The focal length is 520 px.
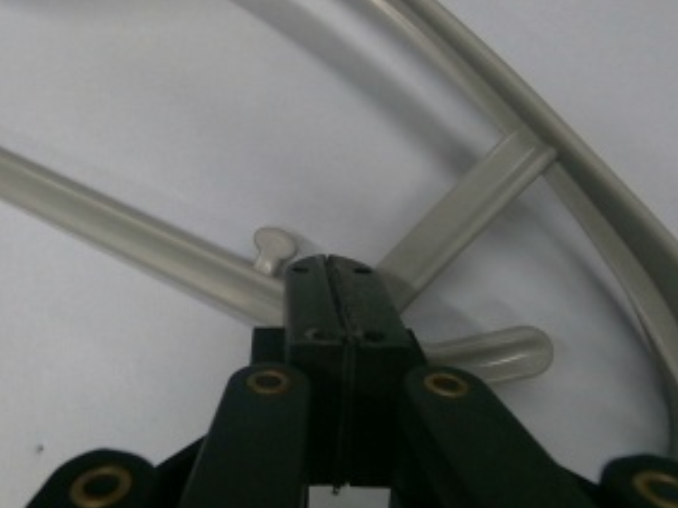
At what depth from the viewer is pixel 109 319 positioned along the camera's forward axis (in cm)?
11.6

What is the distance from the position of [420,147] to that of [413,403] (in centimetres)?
8.0

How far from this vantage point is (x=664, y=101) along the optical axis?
0.14m

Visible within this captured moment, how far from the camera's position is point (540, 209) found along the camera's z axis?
113mm

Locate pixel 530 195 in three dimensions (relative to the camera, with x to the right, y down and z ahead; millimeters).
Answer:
(39, -12, 114)

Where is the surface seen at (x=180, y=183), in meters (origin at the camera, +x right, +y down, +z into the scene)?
(-0.039, -0.018, 0.126)

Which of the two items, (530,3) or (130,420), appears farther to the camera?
(530,3)

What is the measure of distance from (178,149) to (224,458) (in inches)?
3.63

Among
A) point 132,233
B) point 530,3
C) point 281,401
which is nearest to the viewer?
point 281,401

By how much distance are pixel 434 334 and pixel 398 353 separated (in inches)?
1.20

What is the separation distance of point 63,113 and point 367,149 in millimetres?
80

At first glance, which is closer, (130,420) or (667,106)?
(130,420)

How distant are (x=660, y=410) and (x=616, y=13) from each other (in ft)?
0.34

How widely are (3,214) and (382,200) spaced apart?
3.70 inches

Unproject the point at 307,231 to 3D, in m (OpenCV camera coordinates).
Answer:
(-0.008, -0.005, 0.124)

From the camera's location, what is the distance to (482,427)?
0.06 metres

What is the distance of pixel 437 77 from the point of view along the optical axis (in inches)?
5.27

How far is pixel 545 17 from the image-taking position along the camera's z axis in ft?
0.47

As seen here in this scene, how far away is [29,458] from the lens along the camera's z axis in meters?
0.11

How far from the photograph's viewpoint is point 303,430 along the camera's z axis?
6.1cm

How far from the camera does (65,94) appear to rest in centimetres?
13.0

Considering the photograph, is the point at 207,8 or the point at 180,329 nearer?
the point at 180,329

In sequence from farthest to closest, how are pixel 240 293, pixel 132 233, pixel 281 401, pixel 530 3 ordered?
pixel 530 3 > pixel 132 233 > pixel 240 293 > pixel 281 401
